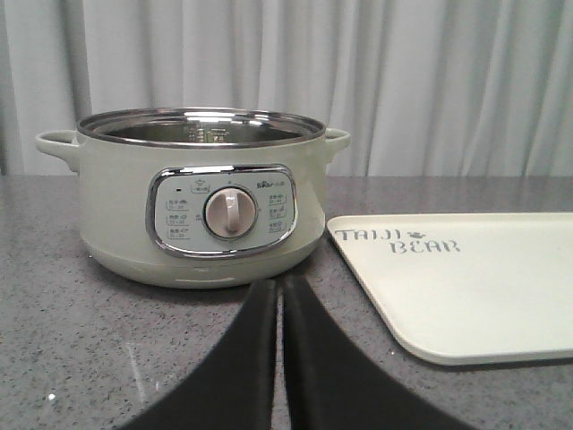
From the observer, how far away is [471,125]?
814 millimetres

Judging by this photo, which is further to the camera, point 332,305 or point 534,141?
point 534,141

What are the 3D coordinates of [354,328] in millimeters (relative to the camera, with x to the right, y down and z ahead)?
(61, 104, 347)

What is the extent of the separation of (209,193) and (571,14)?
0.762 metres

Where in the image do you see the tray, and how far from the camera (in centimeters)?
[474, 279], 42.6 centimeters

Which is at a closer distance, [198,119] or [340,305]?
[340,305]

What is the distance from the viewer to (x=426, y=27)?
29.02 inches

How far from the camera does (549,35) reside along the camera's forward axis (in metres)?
0.780

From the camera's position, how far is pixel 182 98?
73.1 cm

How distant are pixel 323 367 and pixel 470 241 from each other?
49.3 centimetres

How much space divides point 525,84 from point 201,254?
0.736 metres

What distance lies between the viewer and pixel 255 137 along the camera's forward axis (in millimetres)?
540

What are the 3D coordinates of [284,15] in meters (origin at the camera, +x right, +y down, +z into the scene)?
(0.012, -0.287, 0.713)

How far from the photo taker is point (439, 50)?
756 mm

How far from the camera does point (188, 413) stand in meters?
0.061

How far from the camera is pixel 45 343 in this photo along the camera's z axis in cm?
31.8

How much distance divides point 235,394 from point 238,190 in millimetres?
274

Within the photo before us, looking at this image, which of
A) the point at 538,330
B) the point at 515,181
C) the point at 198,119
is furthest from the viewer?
the point at 515,181
